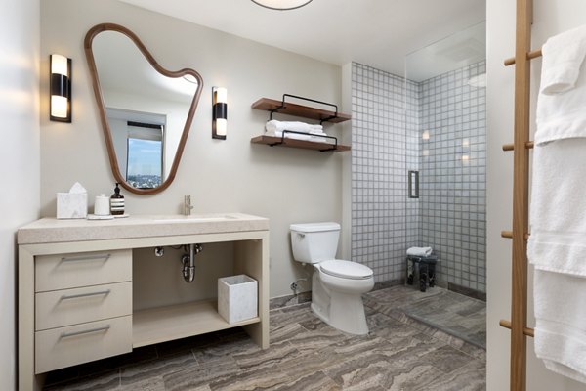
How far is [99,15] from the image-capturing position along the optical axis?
194cm

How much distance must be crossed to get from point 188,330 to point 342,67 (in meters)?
2.74

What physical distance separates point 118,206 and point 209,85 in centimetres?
114

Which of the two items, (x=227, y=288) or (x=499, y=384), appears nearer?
(x=499, y=384)

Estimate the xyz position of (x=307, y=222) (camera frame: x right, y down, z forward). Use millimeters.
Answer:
(136, 259, 2787)

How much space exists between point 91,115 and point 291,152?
5.06 feet

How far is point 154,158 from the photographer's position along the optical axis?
83.0 inches

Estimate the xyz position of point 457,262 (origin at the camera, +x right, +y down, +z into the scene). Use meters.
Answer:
(1.48, 0.60, 2.60)

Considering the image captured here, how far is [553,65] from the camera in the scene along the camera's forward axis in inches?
37.9

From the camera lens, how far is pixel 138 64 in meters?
2.05

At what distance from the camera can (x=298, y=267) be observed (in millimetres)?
2725

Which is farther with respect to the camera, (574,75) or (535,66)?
(535,66)

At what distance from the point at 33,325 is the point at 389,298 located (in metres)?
2.56

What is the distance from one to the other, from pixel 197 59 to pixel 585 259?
97.9 inches

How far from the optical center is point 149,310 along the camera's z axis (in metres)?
2.05

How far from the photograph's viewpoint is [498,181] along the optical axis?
49.4 inches

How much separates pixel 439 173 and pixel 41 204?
3.07m

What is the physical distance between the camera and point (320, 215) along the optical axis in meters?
2.87

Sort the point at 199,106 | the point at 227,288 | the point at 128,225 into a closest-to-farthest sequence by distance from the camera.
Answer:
the point at 128,225, the point at 227,288, the point at 199,106

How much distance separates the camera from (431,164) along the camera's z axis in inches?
109

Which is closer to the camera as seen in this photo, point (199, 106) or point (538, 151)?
point (538, 151)

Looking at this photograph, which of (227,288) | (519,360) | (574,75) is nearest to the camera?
(574,75)

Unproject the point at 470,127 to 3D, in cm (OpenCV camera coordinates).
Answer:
(151, -58, 247)
